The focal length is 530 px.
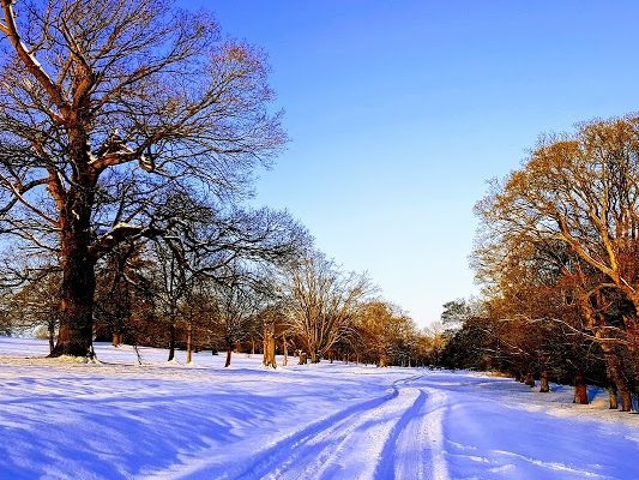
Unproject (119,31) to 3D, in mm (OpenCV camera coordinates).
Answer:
(-5403, -5668, 15204)

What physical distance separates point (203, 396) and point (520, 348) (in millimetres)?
24244

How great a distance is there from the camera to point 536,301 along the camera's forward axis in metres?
24.4

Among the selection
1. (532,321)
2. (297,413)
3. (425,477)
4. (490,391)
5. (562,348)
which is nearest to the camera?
(425,477)

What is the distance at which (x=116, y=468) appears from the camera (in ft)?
22.1

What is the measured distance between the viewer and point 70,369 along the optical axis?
44.2 feet

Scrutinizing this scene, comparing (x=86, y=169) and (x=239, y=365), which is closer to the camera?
(x=86, y=169)

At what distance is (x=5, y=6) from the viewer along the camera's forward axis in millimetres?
14359

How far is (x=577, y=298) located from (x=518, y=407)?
557 centimetres

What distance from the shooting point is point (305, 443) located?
921 centimetres

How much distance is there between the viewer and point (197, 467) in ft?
23.4

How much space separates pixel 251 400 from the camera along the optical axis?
13271 mm

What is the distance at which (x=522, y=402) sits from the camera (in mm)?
26412

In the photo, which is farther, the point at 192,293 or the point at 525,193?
the point at 525,193

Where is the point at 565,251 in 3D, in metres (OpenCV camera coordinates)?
(13.01, 0.61, 27.13)

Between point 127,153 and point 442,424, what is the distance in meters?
11.6

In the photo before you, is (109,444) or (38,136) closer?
(109,444)

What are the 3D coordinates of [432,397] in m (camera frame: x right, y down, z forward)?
(4.97, 6.93, 23.08)

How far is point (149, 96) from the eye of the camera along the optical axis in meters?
15.2

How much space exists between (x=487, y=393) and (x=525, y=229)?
1458 cm

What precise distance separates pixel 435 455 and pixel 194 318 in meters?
16.0

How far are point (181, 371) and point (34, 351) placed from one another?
25274mm

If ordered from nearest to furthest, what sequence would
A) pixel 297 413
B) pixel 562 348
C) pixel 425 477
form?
pixel 425 477
pixel 297 413
pixel 562 348
